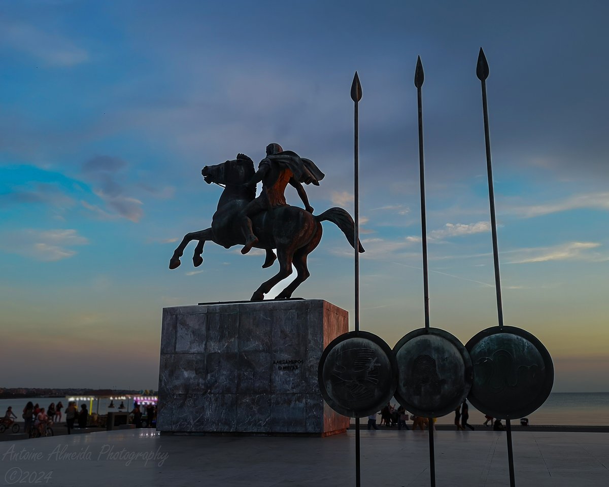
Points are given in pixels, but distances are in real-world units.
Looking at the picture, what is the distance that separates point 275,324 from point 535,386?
23.9ft

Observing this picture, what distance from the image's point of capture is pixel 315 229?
13719 millimetres

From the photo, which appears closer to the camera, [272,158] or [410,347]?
[410,347]

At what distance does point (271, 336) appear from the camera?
12.5 metres

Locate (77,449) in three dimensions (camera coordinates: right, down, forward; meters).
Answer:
(-4.26, 3.88, 10.50)

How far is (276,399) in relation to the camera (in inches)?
477

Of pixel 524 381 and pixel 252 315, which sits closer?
pixel 524 381

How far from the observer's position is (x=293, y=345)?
1232 centimetres

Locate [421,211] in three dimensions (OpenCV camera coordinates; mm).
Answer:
(1459, -394, 6930)

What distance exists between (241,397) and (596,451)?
23.0 ft

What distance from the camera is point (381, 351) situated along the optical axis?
259 inches

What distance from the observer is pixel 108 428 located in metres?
20.7

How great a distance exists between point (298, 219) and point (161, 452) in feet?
19.6

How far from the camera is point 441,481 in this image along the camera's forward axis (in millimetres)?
6871

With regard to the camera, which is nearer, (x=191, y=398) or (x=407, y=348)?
(x=407, y=348)

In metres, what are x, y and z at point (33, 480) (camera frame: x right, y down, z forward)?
(-3.48, 3.05, 7.18)

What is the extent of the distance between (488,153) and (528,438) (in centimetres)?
843

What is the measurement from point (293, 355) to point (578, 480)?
21.4 feet

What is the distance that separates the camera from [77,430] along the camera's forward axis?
1003 inches

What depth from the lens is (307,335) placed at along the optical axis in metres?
12.3

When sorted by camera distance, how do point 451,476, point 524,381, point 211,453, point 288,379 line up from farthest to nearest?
point 288,379 → point 211,453 → point 451,476 → point 524,381

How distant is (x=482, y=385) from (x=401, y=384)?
90cm

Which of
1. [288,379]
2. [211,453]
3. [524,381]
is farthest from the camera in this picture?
[288,379]
